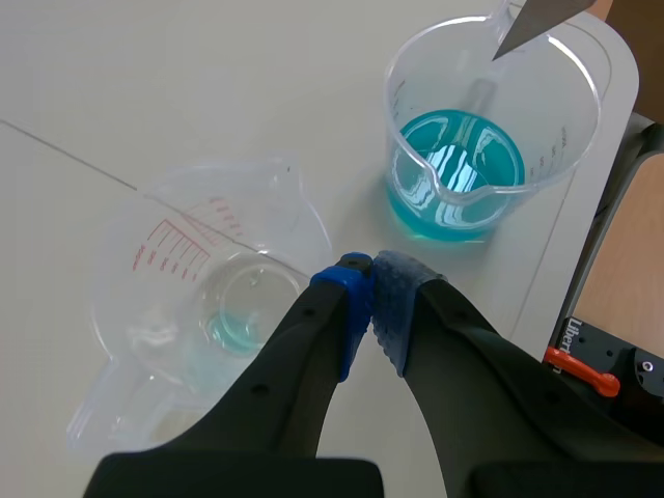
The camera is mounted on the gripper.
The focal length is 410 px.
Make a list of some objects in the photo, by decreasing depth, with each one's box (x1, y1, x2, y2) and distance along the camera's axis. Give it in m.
- black clamp with red lever: [545, 317, 664, 445], 0.417 m
- blue liquid: [388, 110, 524, 241], 0.245 m
- clear plastic measuring cup: [384, 3, 600, 241], 0.242 m
- blue liquid: [208, 313, 260, 356], 0.231 m

